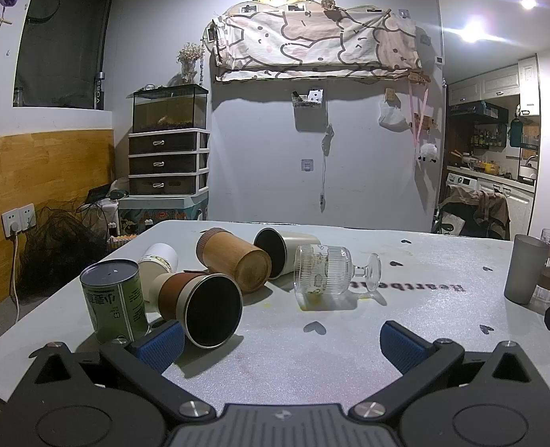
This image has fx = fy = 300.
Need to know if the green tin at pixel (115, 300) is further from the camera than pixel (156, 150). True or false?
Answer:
false
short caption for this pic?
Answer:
Robot gripper facing a tabletop of cups
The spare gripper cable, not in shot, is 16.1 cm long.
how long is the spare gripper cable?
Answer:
The spare gripper cable is 16.1 cm long.
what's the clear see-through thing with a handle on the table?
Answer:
It's a glass mug lying on its side.
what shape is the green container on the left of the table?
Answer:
It's a cylinder.
